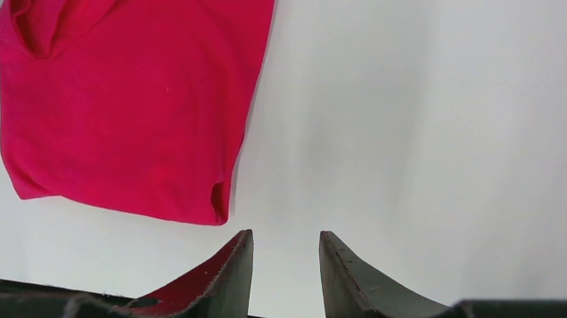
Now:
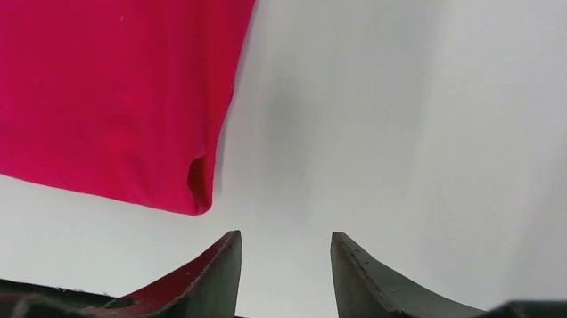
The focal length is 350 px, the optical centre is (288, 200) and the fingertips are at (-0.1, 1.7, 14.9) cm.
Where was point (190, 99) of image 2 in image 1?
[213, 139]
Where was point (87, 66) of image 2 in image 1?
[140, 118]
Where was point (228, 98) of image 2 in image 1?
[241, 137]
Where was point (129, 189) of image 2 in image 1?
[166, 208]
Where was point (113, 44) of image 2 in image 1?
[158, 102]
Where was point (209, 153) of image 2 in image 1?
[226, 179]
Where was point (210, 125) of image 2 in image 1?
[227, 157]
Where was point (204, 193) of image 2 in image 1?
[222, 209]
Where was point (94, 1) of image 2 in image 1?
[147, 73]
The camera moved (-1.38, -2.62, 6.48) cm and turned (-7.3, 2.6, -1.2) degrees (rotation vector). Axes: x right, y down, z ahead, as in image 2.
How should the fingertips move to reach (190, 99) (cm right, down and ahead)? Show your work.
Same point in image 1: (213, 139)
Lens distortion: small
Corrected for the turn = (213, 139) rotated by (7.3, -2.6, 1.2) degrees = (195, 89)
Shift in y = 89 − 99 = -10 px
Pixels from centre = 89 − 200 = -111 px
Depth = (focal length × move down − pixels from centre × move ahead) ÷ shift = (350 × (-2.62) − (-111) × 6.48) ÷ (-10) = (-917 − (-719.28)) ÷ (-10) = -197.72 ÷ (-10) = 19.8 cm
Right of the camera = (x − centre x) × depth ÷ focal length = (190 − 288) × 19.8 ÷ 350 = -5.5 cm
Down from the camera = (y − centre y) × depth ÷ focal length = (99 − 200) × 19.8 ÷ 350 = -5.7 cm
From the fingertips = (right, down, depth) − fingertips = (-5.5, -5.7, 19.8) − (-0.1, 1.7, 14.9) = (-5.4, -7.4, 4.9) cm
Between the fingers? no
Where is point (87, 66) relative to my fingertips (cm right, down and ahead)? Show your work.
Same point in image 1: (140, 118)
Lens distortion: small
Corrected for the turn = (140, 118) rotated by (7.3, -2.6, 1.2) degrees = (117, 63)
Shift in x = 117 − 87 = 30 px
Pixels from centre = 117 − 288 = -171 px
Depth = (focal length × move right − pixels from centre × move ahead) ÷ shift = (350 × (-1.38) − (-171) × 6.48) ÷ 30 = (-483 − (-1108.08)) ÷ 30 = 625.08 ÷ 30 = 20.8 cm
Right of the camera ≈ -12.1 cm
Down from the camera ≈ -8.1 cm
From the fingertips = (right, down, depth) − fingertips = (-12.1, -8.1, 20.8) − (-0.1, 1.7, 14.9) = (-12.0, -9.8, 5.9) cm
Between the fingers? no
